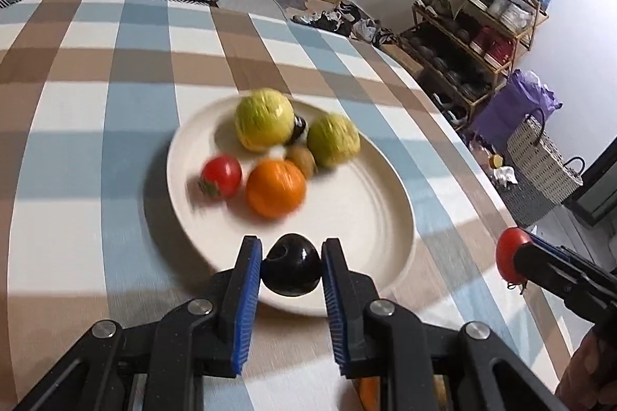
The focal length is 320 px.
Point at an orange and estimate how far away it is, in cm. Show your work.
Pixel: (275, 188)
Opposite edges: (255, 213), (295, 165)
Size in pixels = √((295 − 255)² + (213 − 165)²) = 62 px
True size ≈ 4.1 cm
Depth = focal length × true size / size in pixels = 320 × 4.1 / 62 = 21.2 cm
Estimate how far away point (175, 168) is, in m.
0.195
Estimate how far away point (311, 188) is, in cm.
25.4
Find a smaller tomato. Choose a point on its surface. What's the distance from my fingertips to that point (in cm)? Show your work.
Where the fingertips would meet: at (291, 247), depth ≈ 13.1 cm
Smaller tomato: at (222, 177), depth ≈ 19.6 cm
Forward = object depth − fingertip depth = 19.6 − 13.1 = 6.5 cm
Right of the fingertips ≈ -4.3 cm
Down from the fingertips ≈ -2.7 cm
Total distance = √(forward² + right² + down²) = √(6.5² + (-4.3)² + (-2.7)²) = 8.2 cm
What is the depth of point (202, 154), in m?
0.228
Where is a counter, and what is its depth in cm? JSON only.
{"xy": [41, 161], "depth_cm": 17.1}
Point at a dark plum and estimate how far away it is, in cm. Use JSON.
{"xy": [290, 273], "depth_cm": 11.4}
